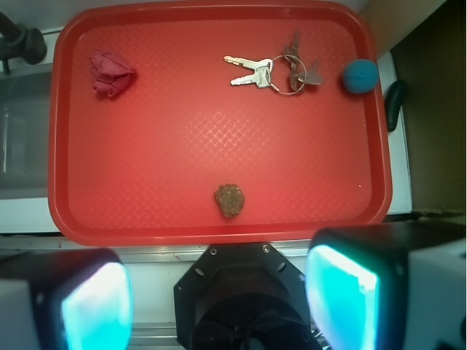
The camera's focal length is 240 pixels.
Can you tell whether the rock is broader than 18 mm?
Yes.
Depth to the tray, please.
274 mm.
